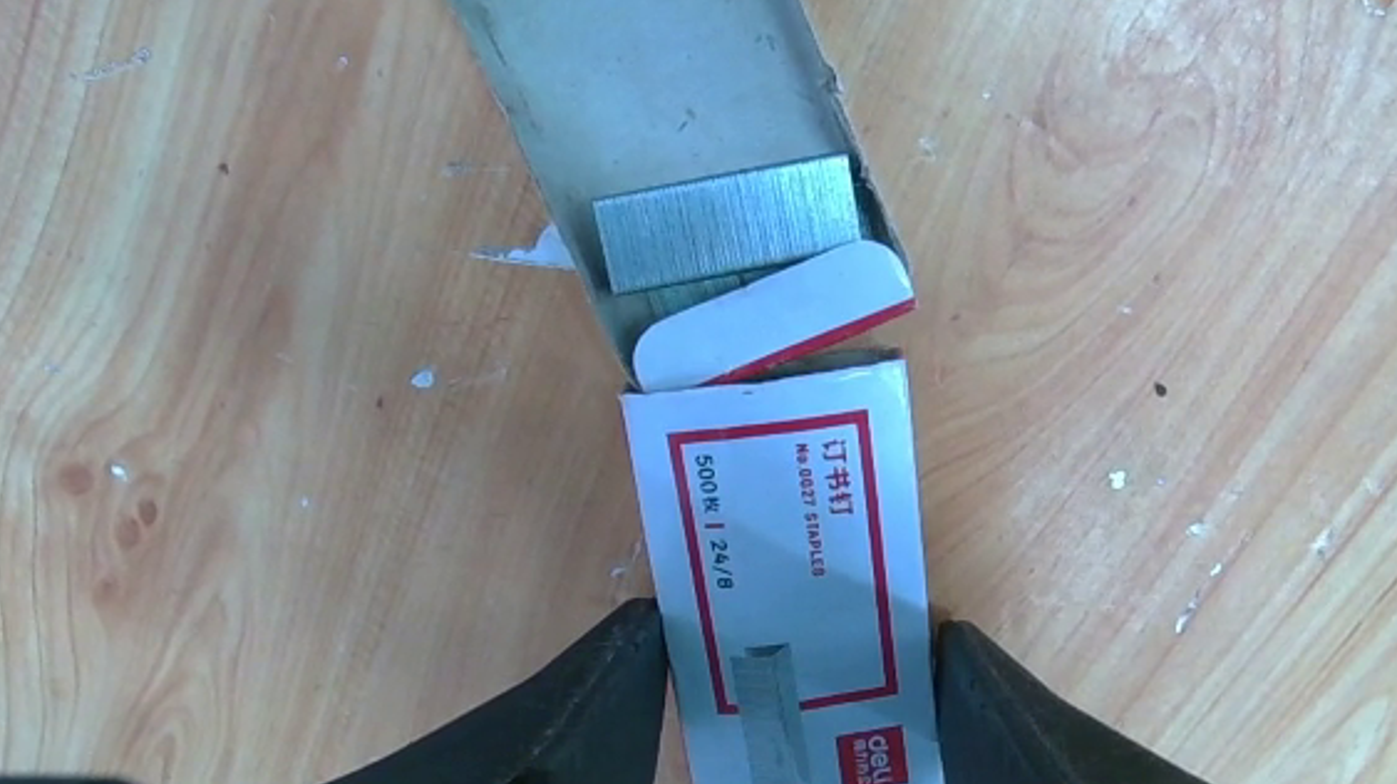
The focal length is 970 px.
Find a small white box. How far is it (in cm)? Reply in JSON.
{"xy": [780, 509], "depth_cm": 13.0}
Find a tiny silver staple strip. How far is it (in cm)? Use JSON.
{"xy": [753, 219], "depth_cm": 12.4}
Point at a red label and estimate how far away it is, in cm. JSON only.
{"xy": [869, 752], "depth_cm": 14.4}
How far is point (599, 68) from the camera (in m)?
0.12
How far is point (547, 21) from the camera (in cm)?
12.3
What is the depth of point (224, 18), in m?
0.13
